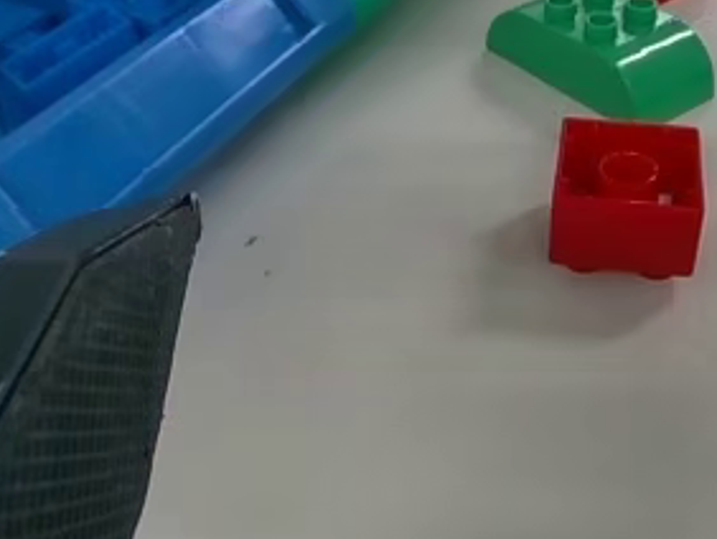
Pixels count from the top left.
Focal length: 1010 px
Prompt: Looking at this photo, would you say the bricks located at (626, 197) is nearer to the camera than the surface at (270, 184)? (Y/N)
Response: Y

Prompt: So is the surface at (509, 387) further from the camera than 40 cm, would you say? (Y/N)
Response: N

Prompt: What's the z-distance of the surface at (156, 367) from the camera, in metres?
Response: 0.09 m

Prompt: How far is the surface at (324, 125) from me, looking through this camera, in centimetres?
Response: 28 cm

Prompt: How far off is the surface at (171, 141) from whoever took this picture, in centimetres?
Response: 21 cm

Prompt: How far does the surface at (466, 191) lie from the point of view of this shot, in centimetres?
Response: 25 cm

